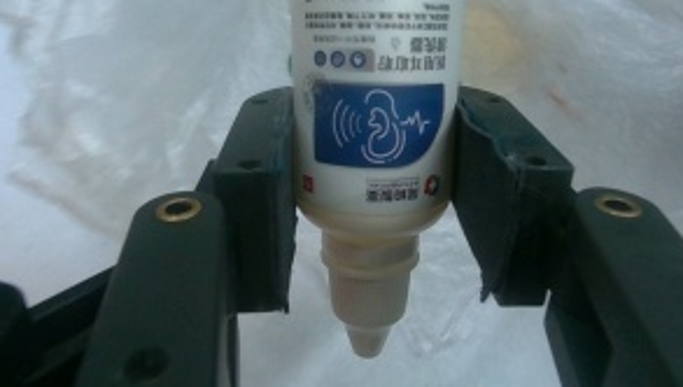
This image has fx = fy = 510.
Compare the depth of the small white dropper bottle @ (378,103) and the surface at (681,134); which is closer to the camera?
small white dropper bottle @ (378,103)

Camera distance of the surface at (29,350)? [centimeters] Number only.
6.2

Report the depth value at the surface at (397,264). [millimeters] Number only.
104

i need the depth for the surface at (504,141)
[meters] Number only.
0.083

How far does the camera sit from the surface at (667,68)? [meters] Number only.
0.312

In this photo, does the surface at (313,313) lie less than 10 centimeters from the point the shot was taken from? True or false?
False.

